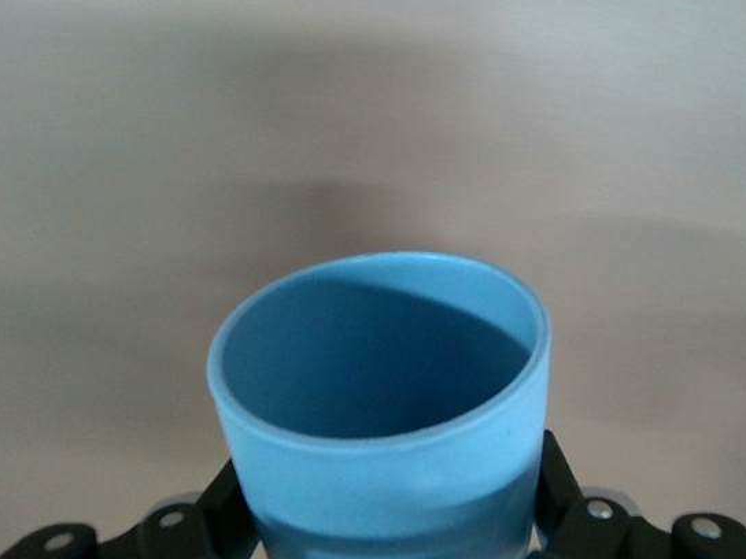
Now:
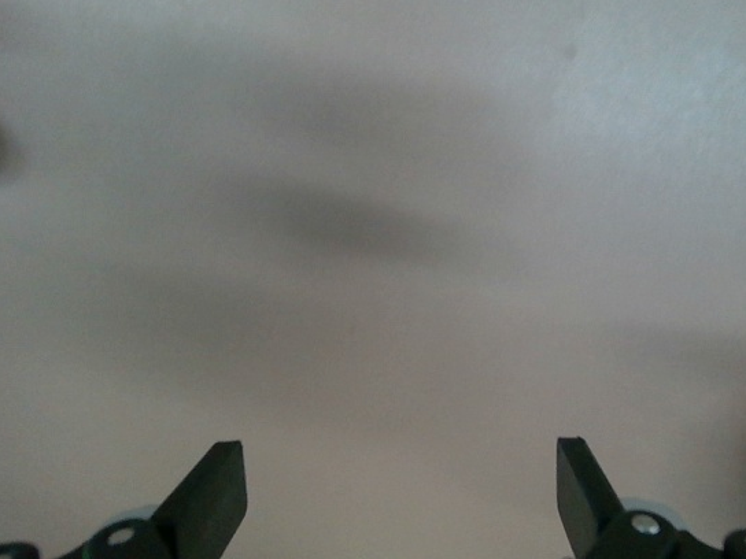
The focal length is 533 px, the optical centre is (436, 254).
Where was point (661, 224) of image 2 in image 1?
[657, 170]
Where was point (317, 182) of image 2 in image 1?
[151, 172]
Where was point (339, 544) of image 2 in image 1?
out of view
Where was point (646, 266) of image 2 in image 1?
[641, 234]
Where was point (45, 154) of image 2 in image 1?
out of view
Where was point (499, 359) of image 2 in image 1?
hidden
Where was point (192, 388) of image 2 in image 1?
[58, 463]
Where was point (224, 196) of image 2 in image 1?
[26, 208]
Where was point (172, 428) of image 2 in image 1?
[46, 513]
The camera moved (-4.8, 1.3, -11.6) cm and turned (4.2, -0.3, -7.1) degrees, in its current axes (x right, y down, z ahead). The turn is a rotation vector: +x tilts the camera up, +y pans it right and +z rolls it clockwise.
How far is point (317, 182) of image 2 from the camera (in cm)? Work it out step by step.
In image 1: (151, 172)
Lens distortion: small
With the camera's turn undone = (151, 172) rotated by (-4.2, 0.3, 7.1) degrees = (167, 178)
Parallax in x = 167 - 317 = -150 px
Pixels from centre = 167 - 436 = -269 px
Depth = (focal length * move right - pixels from centre * move ahead) / parallax = (533 * (-4.8) - (-269) * (-11.6)) / (-150) = (-2558.4 - 3120.4) / (-150) = -5678.8 / (-150) = 37.9 cm
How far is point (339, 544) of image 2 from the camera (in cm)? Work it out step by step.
In image 1: out of view, so can't triangulate
Estimated depth ≈ 46.5 cm
